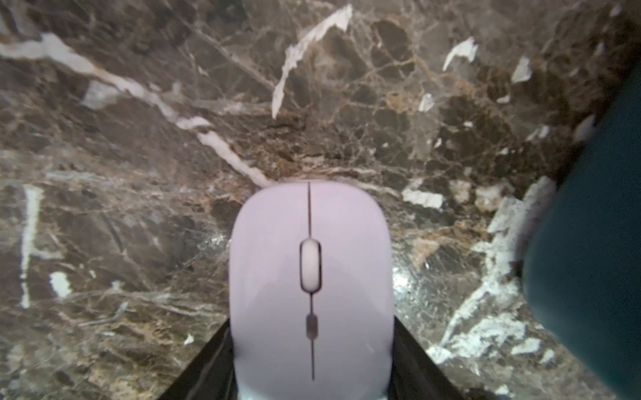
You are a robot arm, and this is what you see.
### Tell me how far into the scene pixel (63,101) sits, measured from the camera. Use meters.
It's 0.079 meters away.

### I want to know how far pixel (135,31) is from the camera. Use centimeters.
Somewhere near 7.4 centimeters.

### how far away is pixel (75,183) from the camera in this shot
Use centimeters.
Roughly 8.6 centimeters from the viewpoint.

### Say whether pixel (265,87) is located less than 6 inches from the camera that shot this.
Yes.

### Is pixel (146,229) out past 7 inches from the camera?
No.

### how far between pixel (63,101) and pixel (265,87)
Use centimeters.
I'd say 7.1 centimeters.

